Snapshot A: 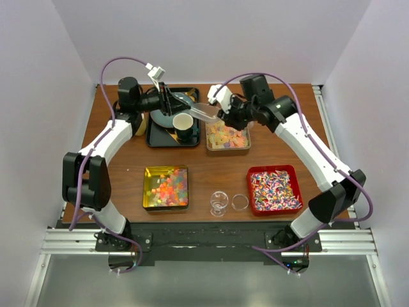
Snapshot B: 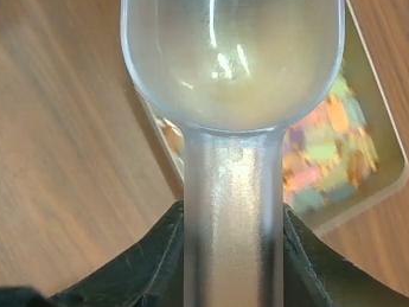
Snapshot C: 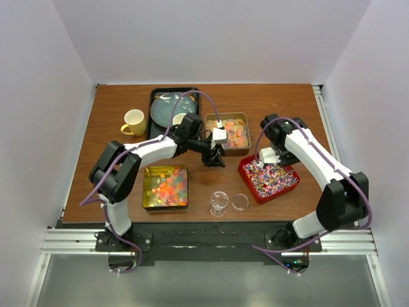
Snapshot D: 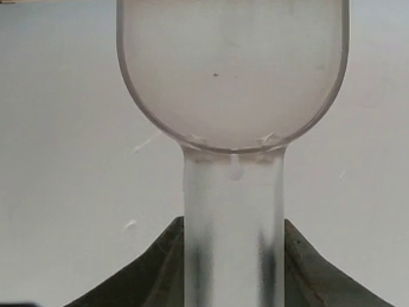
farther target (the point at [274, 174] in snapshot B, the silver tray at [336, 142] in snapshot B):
silver tray at [336, 142] in snapshot B
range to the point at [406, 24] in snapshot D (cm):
43
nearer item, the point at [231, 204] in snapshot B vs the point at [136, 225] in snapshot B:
point at [231, 204] in snapshot B
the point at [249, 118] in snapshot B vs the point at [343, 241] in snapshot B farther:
point at [343, 241] in snapshot B
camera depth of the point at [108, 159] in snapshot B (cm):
39
